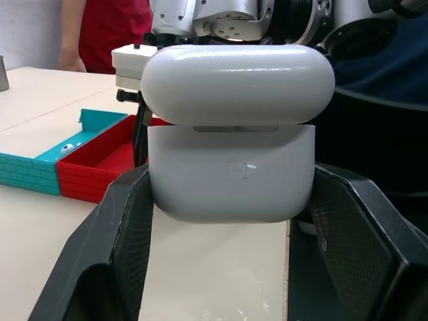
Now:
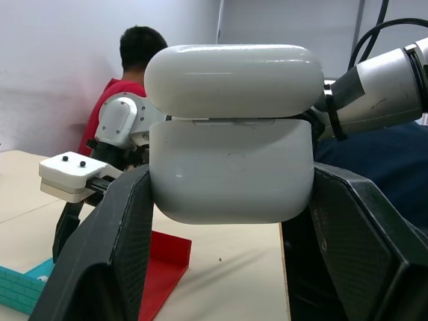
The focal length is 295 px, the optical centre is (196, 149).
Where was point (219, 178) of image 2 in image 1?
moved
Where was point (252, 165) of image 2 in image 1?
moved
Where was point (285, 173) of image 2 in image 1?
moved
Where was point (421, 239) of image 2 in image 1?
on the gripper
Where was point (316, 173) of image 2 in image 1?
on the gripper
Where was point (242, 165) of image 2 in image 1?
moved
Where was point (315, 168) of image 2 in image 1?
on the gripper
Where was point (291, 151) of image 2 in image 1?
moved
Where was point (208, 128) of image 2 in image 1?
moved
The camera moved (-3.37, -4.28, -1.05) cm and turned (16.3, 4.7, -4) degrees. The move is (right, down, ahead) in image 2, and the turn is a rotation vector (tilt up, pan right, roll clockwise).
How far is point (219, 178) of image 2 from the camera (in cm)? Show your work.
In image 1: it moved, so can't triangulate
Depth by eye ≈ 8.7 cm
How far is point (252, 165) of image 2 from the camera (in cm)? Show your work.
In image 1: it moved, so can't triangulate
Depth by eye ≈ 8.7 cm
